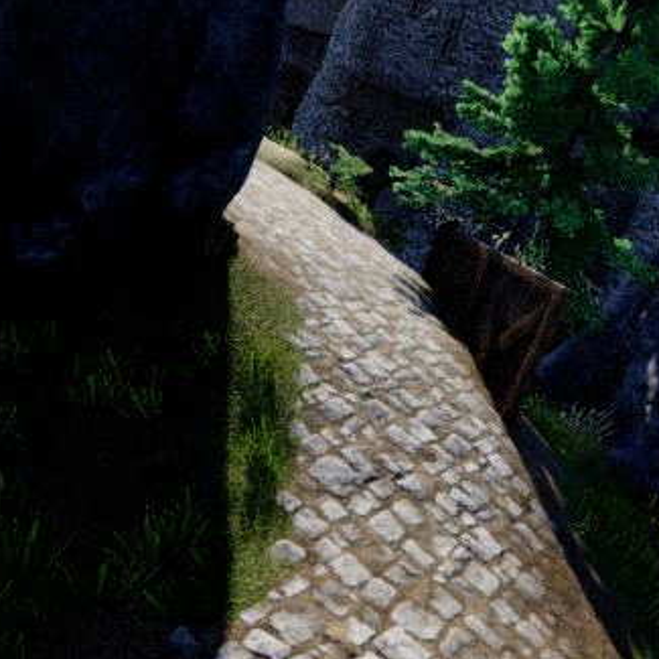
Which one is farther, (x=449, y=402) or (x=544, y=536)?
(x=449, y=402)

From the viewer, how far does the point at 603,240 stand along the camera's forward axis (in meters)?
12.5

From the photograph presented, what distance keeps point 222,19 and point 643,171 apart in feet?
26.6

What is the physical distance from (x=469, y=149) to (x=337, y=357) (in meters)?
7.63

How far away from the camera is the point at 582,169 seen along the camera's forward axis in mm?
13244

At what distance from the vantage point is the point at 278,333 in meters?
8.05

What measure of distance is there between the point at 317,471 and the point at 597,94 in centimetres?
1057

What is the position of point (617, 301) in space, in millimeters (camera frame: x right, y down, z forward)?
(7553, -715, 16287)

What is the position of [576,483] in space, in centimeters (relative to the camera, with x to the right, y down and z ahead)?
(371, 231, 906)

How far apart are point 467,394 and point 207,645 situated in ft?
16.9

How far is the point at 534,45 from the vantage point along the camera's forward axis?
12.7 metres

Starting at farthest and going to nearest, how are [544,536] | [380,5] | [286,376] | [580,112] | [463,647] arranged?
[380,5] → [580,112] → [286,376] → [544,536] → [463,647]

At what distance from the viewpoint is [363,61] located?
3151 centimetres

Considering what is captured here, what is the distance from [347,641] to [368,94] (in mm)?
29153

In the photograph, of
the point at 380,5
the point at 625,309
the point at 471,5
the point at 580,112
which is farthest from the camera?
the point at 380,5

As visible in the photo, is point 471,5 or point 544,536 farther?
point 471,5

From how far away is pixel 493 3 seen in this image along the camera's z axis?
2769cm

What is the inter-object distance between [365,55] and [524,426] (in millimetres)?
26123

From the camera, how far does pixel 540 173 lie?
526 inches

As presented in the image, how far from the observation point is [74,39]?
18.5 ft

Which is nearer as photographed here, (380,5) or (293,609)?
(293,609)

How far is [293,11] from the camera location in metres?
37.9

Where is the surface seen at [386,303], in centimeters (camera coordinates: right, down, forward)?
(97, -37, 1052)
